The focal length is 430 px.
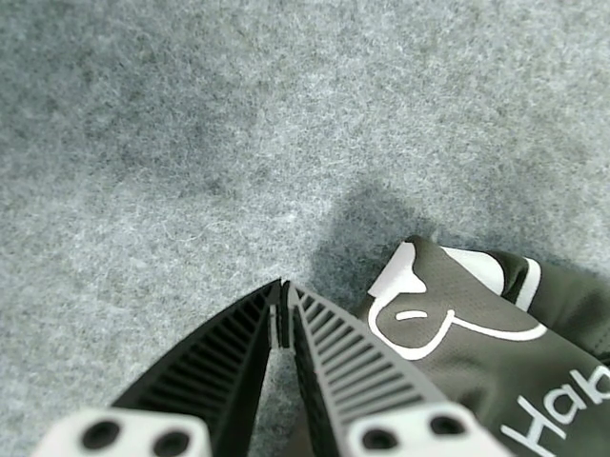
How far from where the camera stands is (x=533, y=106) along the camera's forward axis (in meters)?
0.16

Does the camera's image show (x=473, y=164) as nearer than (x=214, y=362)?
No

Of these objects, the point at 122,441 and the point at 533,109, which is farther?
the point at 533,109

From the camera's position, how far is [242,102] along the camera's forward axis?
0.15 metres

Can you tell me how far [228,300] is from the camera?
0.16 metres

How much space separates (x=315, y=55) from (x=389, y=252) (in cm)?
7.6

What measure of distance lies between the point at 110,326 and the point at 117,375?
20 millimetres

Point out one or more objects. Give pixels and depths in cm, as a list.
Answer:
- dark shirt (477, 353): 15.4 cm

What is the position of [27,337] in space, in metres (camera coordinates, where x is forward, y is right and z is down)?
(0.159, -0.098, 0.041)

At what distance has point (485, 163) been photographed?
0.526 feet

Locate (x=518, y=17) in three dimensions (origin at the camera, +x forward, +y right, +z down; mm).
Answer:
(152, 78, -72)

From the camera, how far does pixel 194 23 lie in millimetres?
146

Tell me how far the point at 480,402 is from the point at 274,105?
0.420ft

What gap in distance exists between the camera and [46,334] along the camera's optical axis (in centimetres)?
15.9

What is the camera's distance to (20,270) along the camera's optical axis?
15.5 centimetres

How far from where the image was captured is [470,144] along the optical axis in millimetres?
159

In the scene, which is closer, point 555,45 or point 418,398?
point 418,398

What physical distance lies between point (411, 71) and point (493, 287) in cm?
8.2
